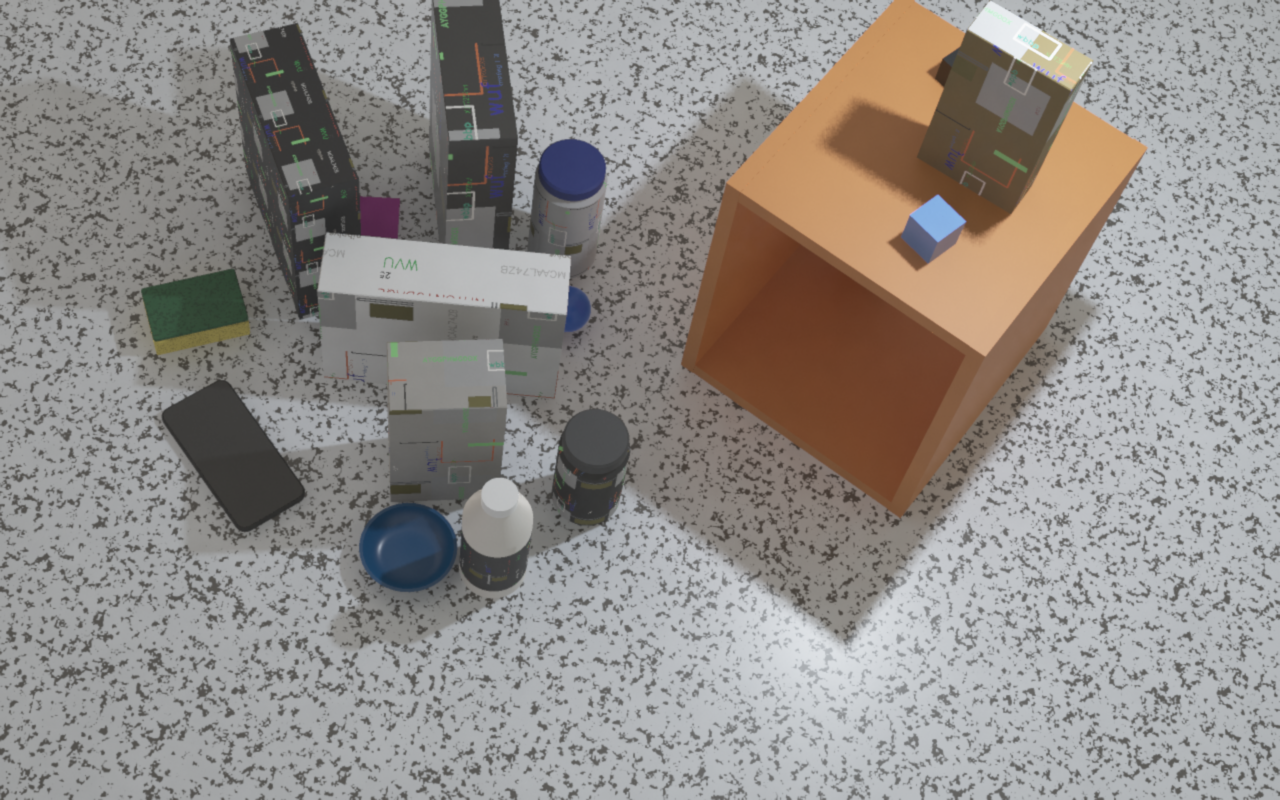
Prompt: Tell me the distance between the camera and the phone at (233,455).
(A) 9.3 ft (B) 3.4 ft (C) 5.6 ft
Response: C

Prompt: Which is closer to the camera if you compare the sponge at (195,311) and pixel (1093,82)?
(A) the sponge at (195,311) (B) pixel (1093,82)
Response: A

Prompt: How far away from the viewer does the bowl at (408,547) sit?
(A) 3.6 ft (B) 8.5 ft (C) 5.6 ft
Response: C

Prompt: Where along the depth axis is the tile at (379,217), counting from the camera?
(A) 6.1 ft (B) 12.1 ft
Response: A

Prompt: I want to know how far pixel (977,550) is from the camera.
(A) 16.5 ft (B) 28.0 ft (C) 9.8 ft (D) 5.8 ft
Response: D

Prompt: How far does pixel (451,562) lie from the point of view of this shot?
(A) 8.4 ft (B) 5.5 ft
Response: B

Prompt: Compute the norm of the vector from pixel (1093,82) to the phone at (233,455).
(A) 0.4 ft (B) 1.6 ft (C) 0.8 ft (D) 3.2 ft
Response: D

